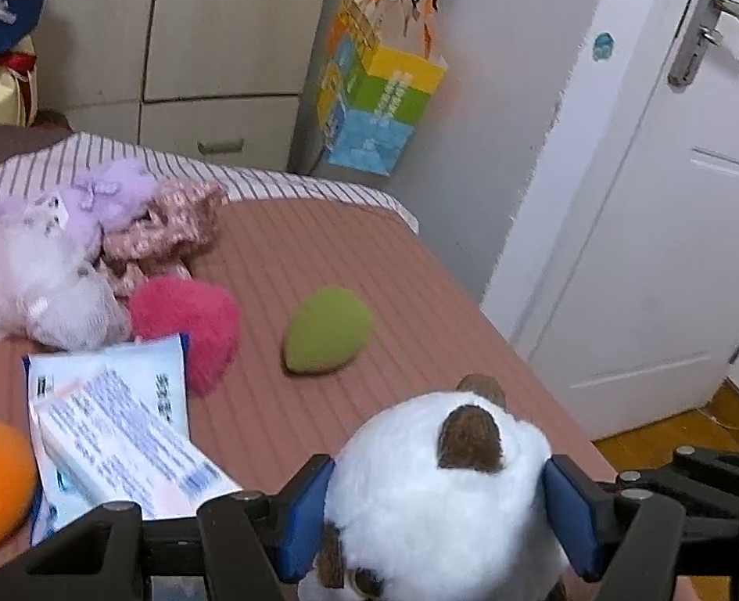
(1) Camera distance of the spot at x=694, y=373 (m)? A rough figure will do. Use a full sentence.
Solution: The distance between the lens and the spot at x=694, y=373 is 1.28 metres.
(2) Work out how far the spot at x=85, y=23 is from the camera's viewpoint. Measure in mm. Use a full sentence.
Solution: The spot at x=85, y=23 lies at roughly 839 millimetres from the camera.
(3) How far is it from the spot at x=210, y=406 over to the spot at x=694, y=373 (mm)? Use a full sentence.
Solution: The distance of the spot at x=210, y=406 from the spot at x=694, y=373 is about 1338 millimetres.
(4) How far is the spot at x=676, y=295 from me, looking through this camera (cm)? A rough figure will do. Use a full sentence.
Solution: The spot at x=676, y=295 appears at a camera distance of 100 centimetres.
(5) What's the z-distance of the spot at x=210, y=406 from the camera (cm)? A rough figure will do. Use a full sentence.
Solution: The spot at x=210, y=406 sits 28 centimetres from the camera.
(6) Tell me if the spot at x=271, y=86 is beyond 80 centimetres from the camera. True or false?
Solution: True.
